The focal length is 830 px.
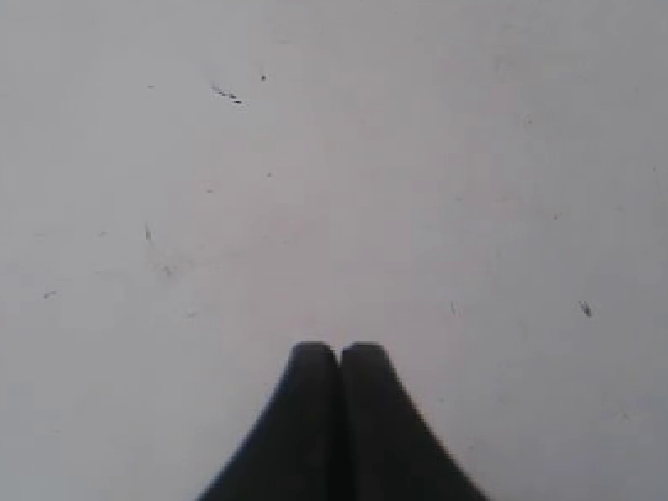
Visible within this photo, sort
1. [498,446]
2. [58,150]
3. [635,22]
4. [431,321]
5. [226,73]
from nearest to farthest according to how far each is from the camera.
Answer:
[498,446]
[431,321]
[58,150]
[226,73]
[635,22]

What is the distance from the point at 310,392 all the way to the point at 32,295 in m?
0.178

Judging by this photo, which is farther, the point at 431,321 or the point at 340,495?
the point at 431,321

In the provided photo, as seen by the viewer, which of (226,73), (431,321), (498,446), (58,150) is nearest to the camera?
(498,446)

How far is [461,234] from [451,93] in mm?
70

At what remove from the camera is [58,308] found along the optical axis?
9.92 inches

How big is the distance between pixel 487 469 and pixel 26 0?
10.42 inches

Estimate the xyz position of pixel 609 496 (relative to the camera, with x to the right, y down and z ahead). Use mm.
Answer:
(71, 63, 222)

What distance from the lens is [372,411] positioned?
0.316 ft

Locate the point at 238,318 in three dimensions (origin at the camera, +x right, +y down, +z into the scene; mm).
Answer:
(-29, 20, 251)

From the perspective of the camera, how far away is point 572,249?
27.1cm

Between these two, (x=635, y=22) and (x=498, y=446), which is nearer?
(x=498, y=446)

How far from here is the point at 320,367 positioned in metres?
0.108

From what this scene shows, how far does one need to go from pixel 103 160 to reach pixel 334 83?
92mm

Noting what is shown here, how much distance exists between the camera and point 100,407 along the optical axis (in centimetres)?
23.3

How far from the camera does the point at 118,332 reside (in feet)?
0.812

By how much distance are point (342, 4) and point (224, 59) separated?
6.1 centimetres

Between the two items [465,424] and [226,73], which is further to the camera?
[226,73]

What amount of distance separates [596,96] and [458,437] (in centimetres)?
15.6

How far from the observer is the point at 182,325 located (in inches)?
9.81

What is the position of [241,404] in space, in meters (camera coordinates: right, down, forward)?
(-0.026, 0.043, 0.234)

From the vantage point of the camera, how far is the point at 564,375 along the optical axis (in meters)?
0.243

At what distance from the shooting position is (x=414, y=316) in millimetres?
253
